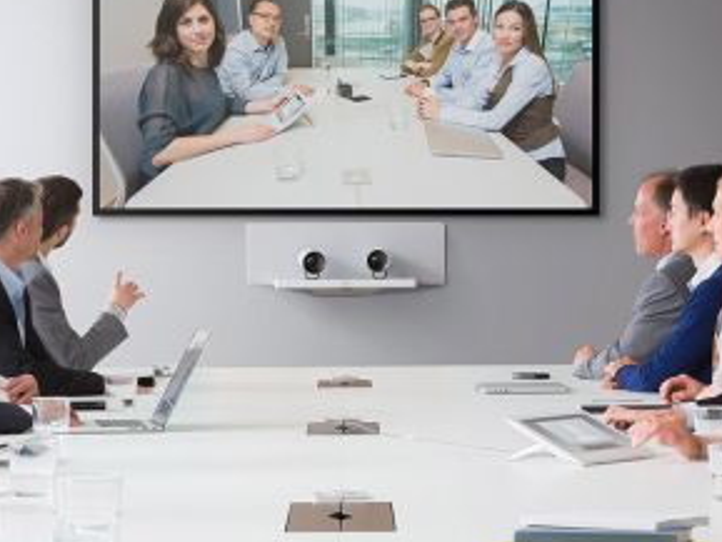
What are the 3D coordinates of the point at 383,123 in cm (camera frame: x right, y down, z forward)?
(10, -63, 829)

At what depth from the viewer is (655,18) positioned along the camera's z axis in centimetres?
833

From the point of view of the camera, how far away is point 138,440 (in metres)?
4.22

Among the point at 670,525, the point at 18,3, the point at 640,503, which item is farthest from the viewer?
the point at 18,3

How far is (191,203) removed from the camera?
830 centimetres

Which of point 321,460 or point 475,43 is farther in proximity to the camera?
point 475,43

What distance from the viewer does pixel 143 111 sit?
326 inches

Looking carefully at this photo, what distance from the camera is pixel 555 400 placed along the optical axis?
5210mm

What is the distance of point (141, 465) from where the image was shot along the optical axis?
3772 mm

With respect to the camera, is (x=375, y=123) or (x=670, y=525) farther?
(x=375, y=123)

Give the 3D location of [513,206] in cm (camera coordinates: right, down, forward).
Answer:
(66, -28, 834)

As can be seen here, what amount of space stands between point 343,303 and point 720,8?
2071 millimetres

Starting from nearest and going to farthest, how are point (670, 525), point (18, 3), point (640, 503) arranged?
point (670, 525)
point (640, 503)
point (18, 3)

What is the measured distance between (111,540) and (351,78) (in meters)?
5.90

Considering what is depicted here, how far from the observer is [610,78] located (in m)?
8.34

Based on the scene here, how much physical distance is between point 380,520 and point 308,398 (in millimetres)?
2144

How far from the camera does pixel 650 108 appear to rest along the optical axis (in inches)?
329

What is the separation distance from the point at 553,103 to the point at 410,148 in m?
0.64

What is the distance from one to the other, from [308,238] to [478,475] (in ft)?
15.4

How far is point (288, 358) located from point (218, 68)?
51.2 inches

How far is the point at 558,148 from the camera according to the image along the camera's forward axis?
8.33 m

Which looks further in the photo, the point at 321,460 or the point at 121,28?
the point at 121,28

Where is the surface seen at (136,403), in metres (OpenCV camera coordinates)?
(-0.60, 0.36, 5.20)
